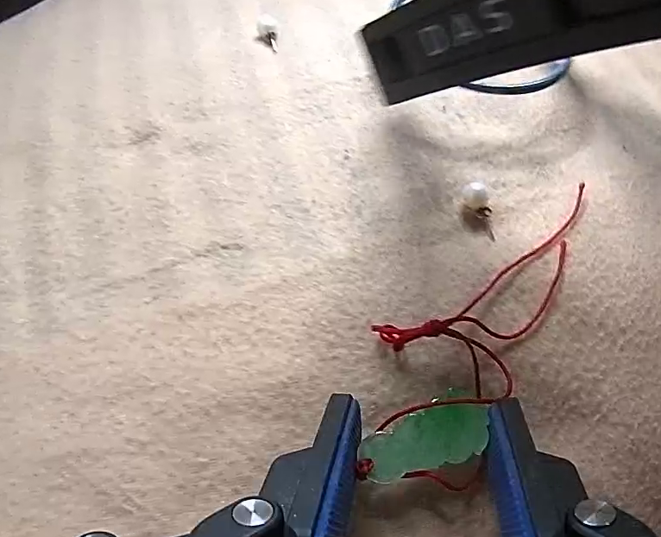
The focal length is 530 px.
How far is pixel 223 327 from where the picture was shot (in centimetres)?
14.3

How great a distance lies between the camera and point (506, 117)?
0.181 meters

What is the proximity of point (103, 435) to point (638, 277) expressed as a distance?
0.164m

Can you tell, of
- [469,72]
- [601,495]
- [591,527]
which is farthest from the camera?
[601,495]

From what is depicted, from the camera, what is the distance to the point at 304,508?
8.2 cm

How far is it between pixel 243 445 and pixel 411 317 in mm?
56

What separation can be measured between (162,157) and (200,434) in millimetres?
95

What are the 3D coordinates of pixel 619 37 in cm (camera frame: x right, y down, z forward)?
(4.0, -3.4, 6.4)

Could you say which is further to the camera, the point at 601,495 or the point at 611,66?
the point at 611,66

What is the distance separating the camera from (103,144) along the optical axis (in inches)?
7.03

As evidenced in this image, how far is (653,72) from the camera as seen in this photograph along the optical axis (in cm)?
20.0

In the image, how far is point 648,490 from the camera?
115 millimetres

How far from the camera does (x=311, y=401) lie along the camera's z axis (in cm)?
13.2

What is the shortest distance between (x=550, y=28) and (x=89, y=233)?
0.144 m

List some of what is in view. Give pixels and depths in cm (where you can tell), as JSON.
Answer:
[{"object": "green jade pendant", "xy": [427, 443], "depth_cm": 12.0}, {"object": "red cord", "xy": [509, 286]}]

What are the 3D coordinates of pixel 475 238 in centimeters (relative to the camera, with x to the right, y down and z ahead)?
(4.3, -0.9, 15.5)

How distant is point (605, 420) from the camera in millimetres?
126

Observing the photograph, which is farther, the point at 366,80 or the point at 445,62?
the point at 366,80
